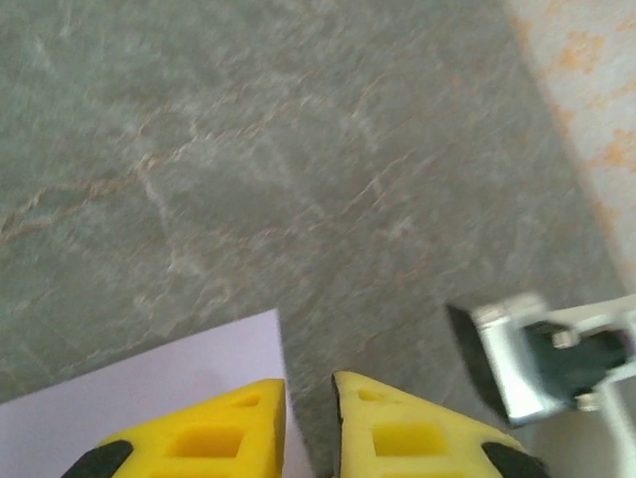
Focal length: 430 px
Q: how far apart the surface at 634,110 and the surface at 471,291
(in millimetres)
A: About 433 mm.
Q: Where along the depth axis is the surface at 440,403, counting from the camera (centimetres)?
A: About 23.9 cm.
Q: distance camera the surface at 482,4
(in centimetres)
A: About 48.8 cm.
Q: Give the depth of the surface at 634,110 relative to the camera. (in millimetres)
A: About 547 mm.
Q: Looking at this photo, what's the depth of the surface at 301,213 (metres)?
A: About 0.216 m.
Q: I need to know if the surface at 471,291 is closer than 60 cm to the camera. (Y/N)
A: Y.
